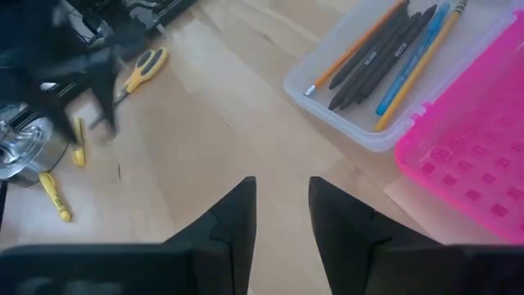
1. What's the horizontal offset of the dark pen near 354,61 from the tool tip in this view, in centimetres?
Estimate: 9.3 centimetres to the right.
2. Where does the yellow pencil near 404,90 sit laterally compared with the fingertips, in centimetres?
That's 12.7 centimetres to the right.
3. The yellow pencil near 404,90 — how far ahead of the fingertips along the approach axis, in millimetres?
162 millimetres along the approach axis.
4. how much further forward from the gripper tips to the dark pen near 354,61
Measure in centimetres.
21.5 centimetres ahead.
